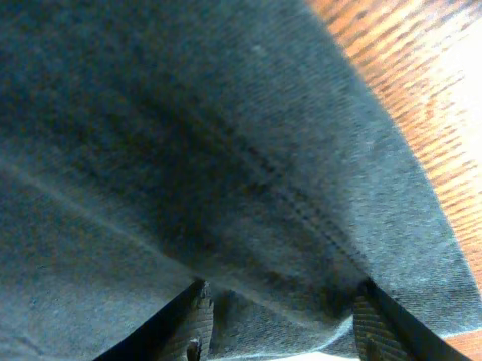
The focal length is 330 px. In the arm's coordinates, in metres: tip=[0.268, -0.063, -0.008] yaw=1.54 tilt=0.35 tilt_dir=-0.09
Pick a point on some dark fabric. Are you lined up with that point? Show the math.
Dark fabric: pixel (188, 153)
Going straight down, the gripper lands at: (281, 298)
Error right in the image: about -0.018 m
Error up in the image: about 0.051 m
Image right, in the arm's axes = (cos(yaw), sin(yaw)) = (cos(1.54), sin(1.54)) = (0.031, 1.000)
Image up, in the arm's axes = (-sin(yaw), cos(yaw)) = (-1.000, 0.031)
Move = error right * image right + error up * image up = -0.018 * (0.031, 1.000) + 0.051 * (-1.000, 0.031) = (-0.052, -0.016) m
New position = tip + move = (0.268, -0.063) + (-0.052, -0.016) = (0.216, -0.079) m
Length of the move = sqrt((-0.052)^2 + (-0.016)^2) = 0.054 m
Lined up (within 0.02 m)? 0.054 >= 0.02, so no
